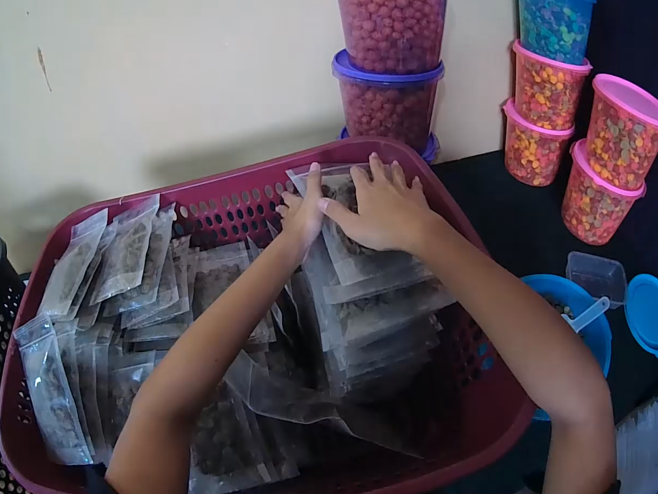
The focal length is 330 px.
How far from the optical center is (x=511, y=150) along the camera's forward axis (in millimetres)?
767

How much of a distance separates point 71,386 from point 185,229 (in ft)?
0.976

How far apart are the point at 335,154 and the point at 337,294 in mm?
221

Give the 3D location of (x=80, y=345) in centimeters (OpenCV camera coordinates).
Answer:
(-29.5, 12.6, 30.5)

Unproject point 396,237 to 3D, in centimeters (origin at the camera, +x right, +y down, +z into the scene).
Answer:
(5.5, -0.7, 26.5)

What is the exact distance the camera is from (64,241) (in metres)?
0.380

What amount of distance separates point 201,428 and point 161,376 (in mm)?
120

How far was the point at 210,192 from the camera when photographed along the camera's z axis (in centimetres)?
45.5

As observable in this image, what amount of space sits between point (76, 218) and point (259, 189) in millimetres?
292

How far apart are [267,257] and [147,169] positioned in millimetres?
643

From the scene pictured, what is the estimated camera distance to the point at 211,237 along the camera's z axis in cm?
50.8

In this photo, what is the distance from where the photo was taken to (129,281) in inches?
12.89

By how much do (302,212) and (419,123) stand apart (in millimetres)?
347

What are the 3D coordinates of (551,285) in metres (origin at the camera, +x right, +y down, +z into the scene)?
(0.326, 0.060, 0.403)

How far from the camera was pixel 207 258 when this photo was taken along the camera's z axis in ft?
1.605

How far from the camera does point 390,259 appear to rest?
323mm

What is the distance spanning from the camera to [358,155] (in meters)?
0.447

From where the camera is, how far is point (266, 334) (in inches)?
16.39
